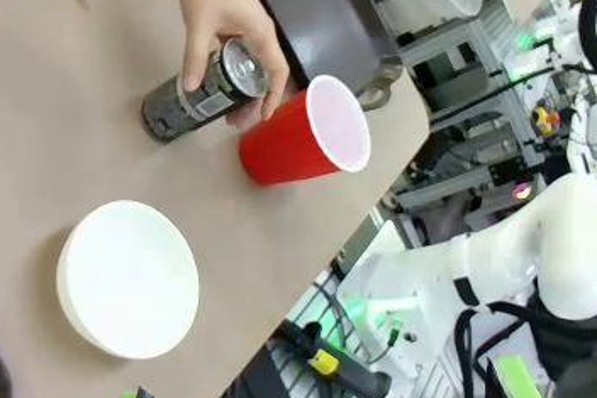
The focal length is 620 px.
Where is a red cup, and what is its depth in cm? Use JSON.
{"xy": [318, 132], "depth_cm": 54.1}
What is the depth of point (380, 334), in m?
0.90
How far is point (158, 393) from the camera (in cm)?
45.4
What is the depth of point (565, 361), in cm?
227.7
